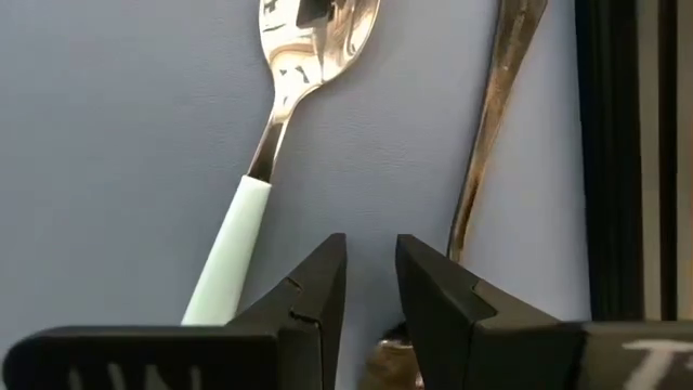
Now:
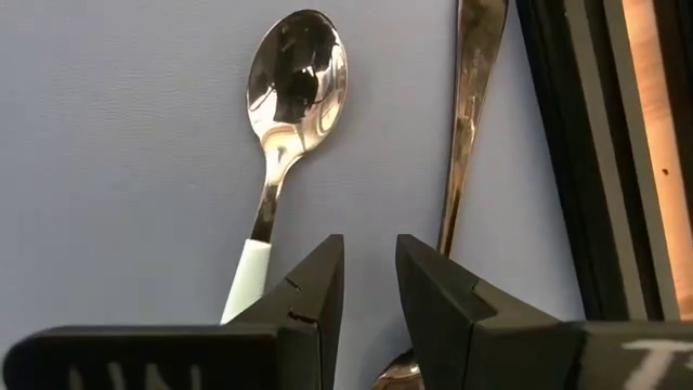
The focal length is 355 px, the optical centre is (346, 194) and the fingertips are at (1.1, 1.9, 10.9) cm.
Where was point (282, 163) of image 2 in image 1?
[293, 94]
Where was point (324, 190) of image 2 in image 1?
[337, 136]
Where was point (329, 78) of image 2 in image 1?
out of view
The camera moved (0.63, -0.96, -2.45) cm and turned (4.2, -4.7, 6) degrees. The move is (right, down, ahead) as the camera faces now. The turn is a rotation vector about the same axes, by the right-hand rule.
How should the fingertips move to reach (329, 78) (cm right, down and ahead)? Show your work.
Same point in image 1: out of view, so can't triangulate
Depth by eye ≈ 10.5 cm
Right of the camera = (x - centre x) · depth / focal length = (329 - 346) · 10.5 / 355 = -0.5 cm
Down from the camera = (y - centre y) · depth / focal length = (78 - 194) · 10.5 / 355 = -3.4 cm
From the fingertips = (right, down, depth) - fingertips = (-0.5, -3.4, 10.5) - (1.1, 1.9, 10.9) = (-1.6, -5.3, -0.4) cm
Between the fingers? no
